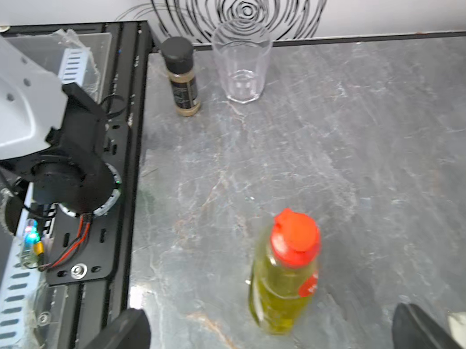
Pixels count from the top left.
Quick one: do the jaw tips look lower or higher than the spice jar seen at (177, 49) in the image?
Lower.

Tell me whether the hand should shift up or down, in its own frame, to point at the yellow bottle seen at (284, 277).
Down.

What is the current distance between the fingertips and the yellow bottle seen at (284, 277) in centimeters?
9.5 cm.

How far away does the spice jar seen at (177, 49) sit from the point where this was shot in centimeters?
37.2 cm.

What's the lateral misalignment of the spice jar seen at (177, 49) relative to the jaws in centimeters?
12.0 cm left.

